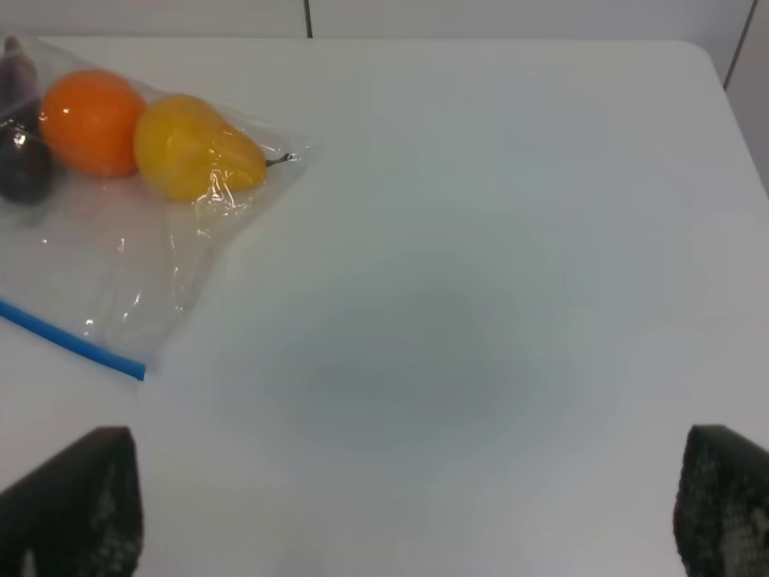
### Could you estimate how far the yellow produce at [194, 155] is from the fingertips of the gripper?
41.0cm from the fingertips.

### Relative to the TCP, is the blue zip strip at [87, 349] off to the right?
No

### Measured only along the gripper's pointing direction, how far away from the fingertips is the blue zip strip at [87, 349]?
The blue zip strip at [87, 349] is 31.4cm ahead.

